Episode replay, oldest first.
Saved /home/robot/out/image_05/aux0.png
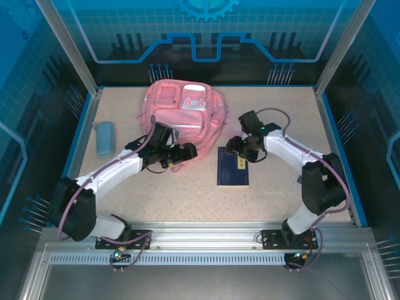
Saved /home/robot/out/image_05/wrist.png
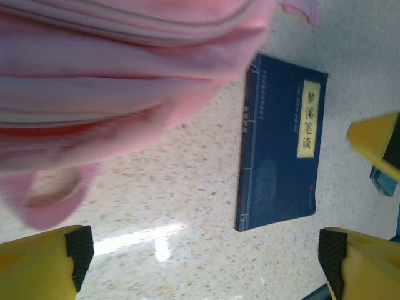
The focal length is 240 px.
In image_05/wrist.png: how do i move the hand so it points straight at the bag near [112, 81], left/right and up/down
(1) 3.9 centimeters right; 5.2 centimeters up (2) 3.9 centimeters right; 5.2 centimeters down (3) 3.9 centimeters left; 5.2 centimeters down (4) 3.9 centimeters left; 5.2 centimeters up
(4) 3.9 centimeters left; 5.2 centimeters up
